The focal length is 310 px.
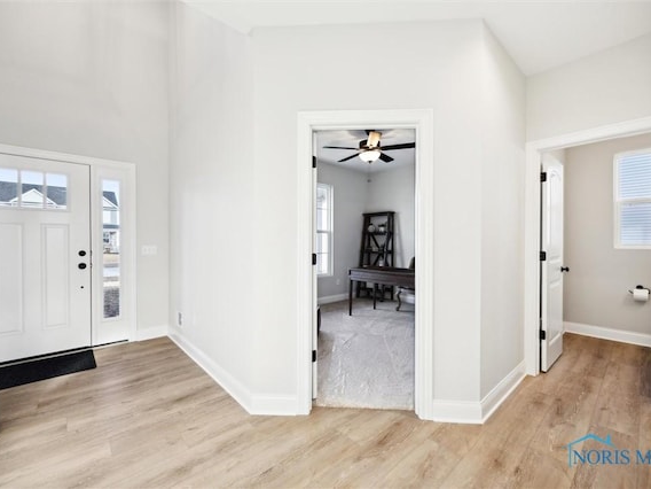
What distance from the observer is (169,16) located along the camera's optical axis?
3.76 metres

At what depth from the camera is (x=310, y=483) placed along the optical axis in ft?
5.10

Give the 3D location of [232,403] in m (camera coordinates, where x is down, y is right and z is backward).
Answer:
(1.17, -0.69, -2.31)

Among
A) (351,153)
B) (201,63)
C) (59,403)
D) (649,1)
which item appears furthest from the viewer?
(351,153)

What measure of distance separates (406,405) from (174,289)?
2812 mm

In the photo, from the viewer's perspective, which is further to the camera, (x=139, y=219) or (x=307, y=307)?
(x=139, y=219)

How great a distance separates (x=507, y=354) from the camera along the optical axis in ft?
8.09

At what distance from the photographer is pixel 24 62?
3.03 meters

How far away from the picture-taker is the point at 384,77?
208 cm

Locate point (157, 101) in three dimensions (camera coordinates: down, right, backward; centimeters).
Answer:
(-172, -202, -378)

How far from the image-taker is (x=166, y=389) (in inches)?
99.2

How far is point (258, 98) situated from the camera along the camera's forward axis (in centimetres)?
213

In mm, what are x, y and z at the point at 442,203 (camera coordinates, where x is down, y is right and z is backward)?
(-267, 772, -2074)

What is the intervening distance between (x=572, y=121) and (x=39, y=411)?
4.52 meters

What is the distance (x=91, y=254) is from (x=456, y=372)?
373 centimetres

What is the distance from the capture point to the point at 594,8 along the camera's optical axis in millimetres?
1996

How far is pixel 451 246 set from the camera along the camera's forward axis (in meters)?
2.08

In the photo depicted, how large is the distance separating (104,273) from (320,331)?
2603mm

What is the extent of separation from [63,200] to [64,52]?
1515 millimetres

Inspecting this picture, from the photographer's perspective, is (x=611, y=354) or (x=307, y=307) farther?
(x=611, y=354)

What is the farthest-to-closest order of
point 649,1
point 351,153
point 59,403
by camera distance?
point 351,153 > point 59,403 > point 649,1

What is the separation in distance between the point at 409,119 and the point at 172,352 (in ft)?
10.3

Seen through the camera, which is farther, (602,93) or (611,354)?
(611,354)
